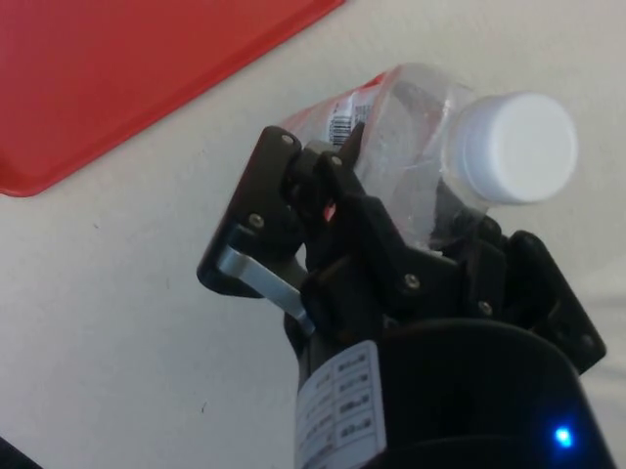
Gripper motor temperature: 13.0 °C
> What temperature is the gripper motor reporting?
The gripper motor is reporting 13.0 °C.
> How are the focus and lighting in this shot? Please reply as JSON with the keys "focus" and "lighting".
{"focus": "slightly soft", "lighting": "bright enough to see the scene clearly"}
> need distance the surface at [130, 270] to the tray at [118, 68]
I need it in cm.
19.1
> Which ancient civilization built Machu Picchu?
The Inca
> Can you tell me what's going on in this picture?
A black robotic gripper is at a clear plastic bottle with a white cap on a pale surface, with part of a flat red object in the upper left corner.
